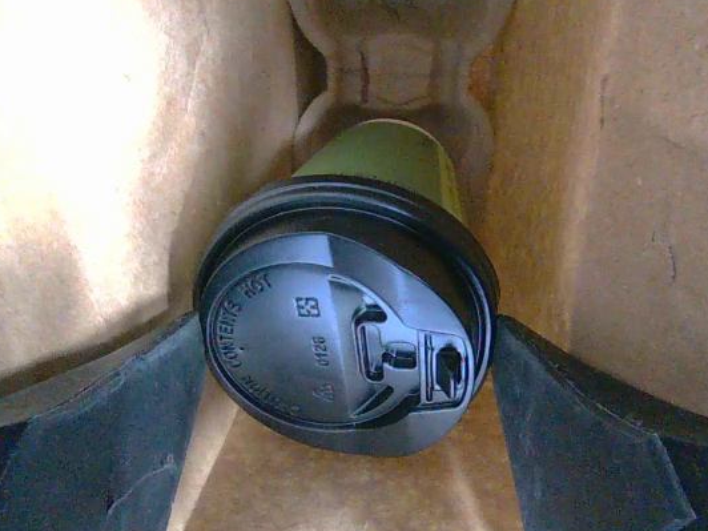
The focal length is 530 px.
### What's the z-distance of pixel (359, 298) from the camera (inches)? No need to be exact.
Roughly 5 inches from the viewpoint.

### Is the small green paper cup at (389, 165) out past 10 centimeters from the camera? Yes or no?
Yes.

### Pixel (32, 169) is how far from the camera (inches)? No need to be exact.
Somewhere near 4 inches.

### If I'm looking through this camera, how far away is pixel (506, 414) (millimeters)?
125 millimeters.

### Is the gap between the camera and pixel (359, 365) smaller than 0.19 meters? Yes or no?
Yes.

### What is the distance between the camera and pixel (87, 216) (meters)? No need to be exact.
Somewhere near 0.11 meters.

